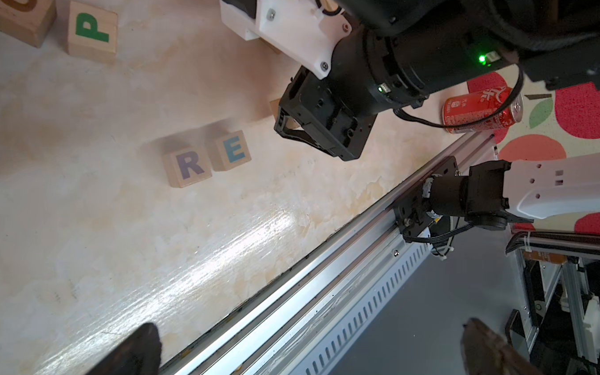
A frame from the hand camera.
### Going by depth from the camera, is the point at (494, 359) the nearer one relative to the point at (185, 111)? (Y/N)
Y

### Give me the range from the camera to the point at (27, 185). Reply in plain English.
8.6 inches from the camera.

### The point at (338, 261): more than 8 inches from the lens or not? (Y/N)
Y

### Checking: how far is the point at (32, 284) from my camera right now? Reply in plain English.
That's 8.7 inches.

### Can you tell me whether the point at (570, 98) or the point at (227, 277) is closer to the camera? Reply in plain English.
The nearer one is the point at (227, 277).

